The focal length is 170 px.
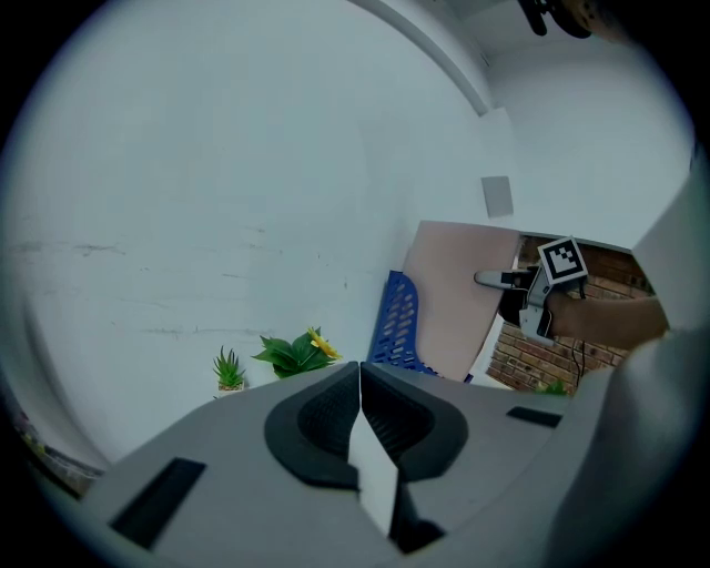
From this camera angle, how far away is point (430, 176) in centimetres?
46.6

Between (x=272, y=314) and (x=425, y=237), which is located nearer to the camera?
(x=272, y=314)

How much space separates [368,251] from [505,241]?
296 mm

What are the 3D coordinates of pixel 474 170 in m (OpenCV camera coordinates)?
(0.561, -0.529, 0.606)

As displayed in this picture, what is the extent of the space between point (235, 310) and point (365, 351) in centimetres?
35.3

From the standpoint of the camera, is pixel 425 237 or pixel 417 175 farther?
pixel 417 175

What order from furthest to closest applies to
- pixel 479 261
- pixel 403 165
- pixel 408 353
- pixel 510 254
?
pixel 403 165 → pixel 408 353 → pixel 479 261 → pixel 510 254

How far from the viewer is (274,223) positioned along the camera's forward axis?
11.29 inches

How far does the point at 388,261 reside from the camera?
1.450 ft

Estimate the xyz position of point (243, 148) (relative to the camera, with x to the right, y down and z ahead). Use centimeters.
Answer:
(-20.3, -24.3, 22.1)

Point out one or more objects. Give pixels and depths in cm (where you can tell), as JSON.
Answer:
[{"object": "folder", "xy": [459, 298], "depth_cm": 31.6}, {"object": "file holder", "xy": [394, 323], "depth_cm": 39.8}, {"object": "flower plant", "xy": [294, 353]}]

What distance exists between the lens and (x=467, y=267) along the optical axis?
30.8 cm

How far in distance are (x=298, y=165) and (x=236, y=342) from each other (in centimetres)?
37.3

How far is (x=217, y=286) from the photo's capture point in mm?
254

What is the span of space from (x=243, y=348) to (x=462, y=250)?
0.50m

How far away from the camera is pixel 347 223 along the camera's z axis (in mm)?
361

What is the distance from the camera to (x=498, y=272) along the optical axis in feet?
0.80

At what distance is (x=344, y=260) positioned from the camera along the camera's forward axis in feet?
1.23
